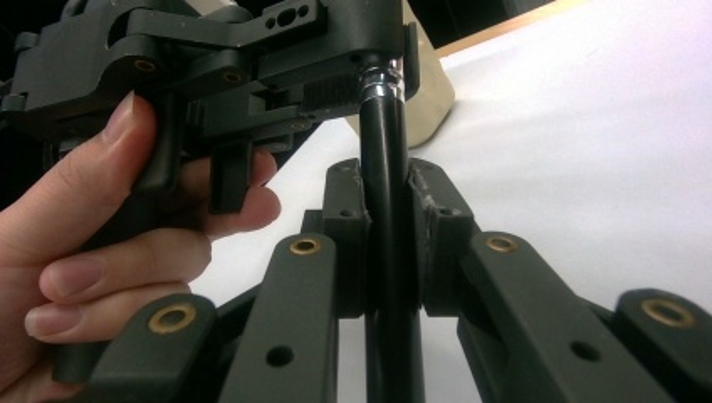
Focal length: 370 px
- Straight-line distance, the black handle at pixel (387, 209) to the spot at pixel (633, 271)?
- 4.7 inches
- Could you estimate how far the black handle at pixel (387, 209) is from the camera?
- 3.6 inches
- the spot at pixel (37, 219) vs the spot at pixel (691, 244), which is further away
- The spot at pixel (691, 244)
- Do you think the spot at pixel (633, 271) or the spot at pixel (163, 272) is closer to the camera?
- The spot at pixel (163, 272)
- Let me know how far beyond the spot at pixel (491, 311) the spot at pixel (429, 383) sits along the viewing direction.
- 3.9 inches
